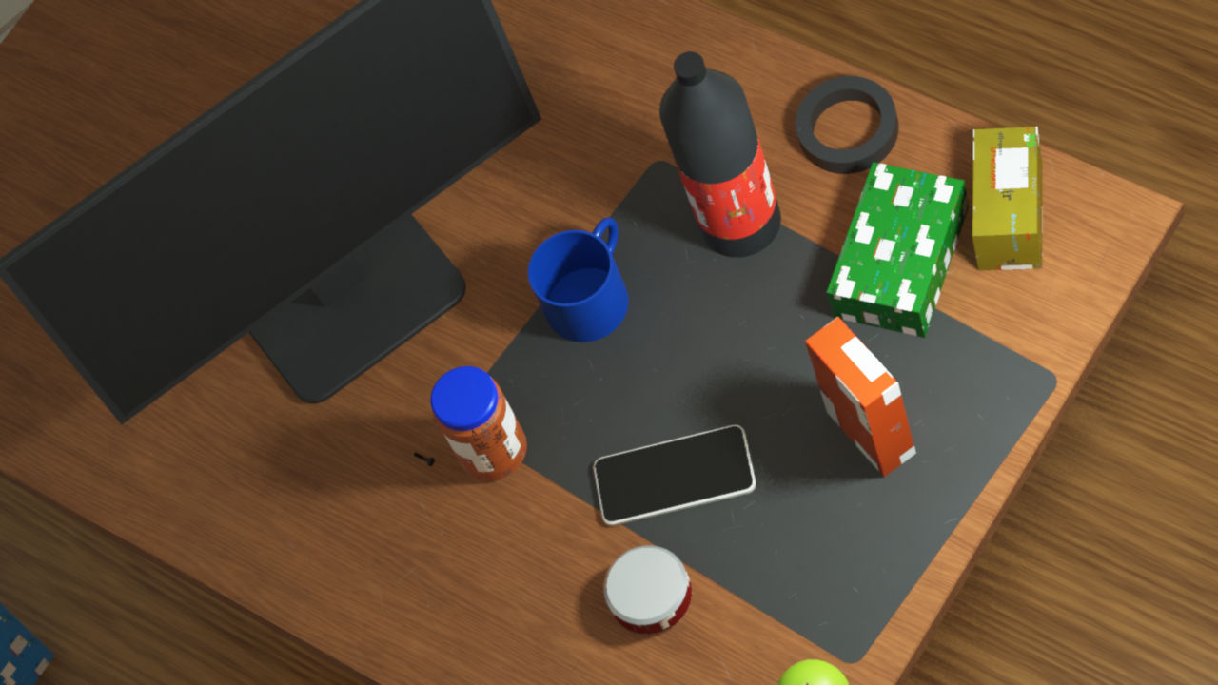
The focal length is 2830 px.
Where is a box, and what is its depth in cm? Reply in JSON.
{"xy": [1007, 198], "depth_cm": 288.7}
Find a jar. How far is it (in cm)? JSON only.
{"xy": [478, 423], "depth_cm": 283.3}
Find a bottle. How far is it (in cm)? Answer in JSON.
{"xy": [719, 159], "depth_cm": 283.2}
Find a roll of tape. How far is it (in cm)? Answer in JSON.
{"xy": [836, 95], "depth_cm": 305.7}
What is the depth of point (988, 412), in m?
2.864
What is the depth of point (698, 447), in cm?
290.4
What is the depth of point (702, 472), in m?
2.890
